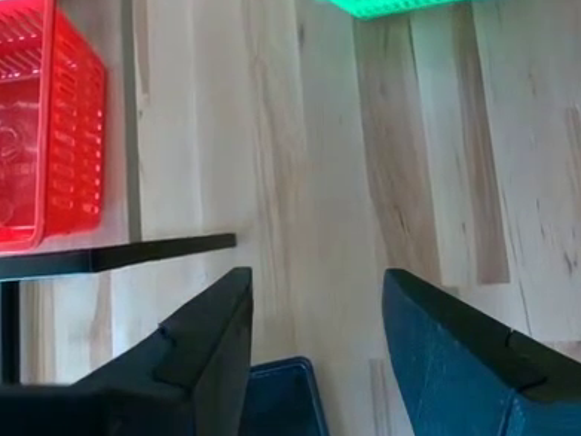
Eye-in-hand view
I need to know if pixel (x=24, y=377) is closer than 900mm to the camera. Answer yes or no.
yes
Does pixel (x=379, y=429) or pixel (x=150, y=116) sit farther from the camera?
Pixel (x=150, y=116), by depth.
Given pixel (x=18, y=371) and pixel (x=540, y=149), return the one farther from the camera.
Pixel (x=18, y=371) sits farther back.
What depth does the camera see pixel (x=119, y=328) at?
Somewhere near 402mm.
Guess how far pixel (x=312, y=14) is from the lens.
384mm from the camera.
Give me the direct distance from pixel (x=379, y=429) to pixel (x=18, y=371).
Around 313mm.
